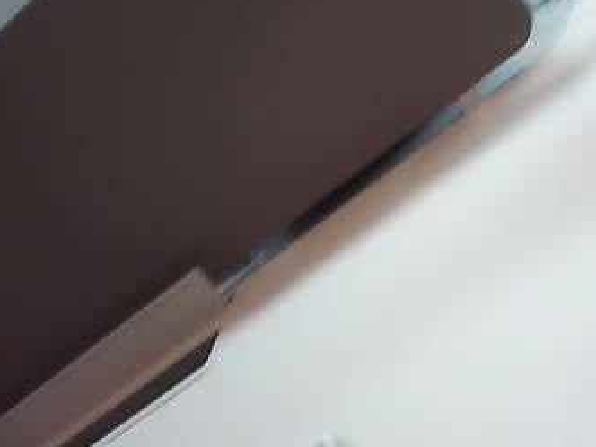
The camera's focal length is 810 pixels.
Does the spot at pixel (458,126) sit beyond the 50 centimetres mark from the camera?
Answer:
yes
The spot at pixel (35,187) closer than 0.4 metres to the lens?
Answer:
no
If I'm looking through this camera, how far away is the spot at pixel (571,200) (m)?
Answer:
0.519 metres
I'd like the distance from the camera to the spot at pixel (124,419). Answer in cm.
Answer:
84.8 centimetres
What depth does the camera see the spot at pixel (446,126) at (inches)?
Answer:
31.9 inches
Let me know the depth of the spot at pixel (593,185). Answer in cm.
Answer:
51.0 centimetres
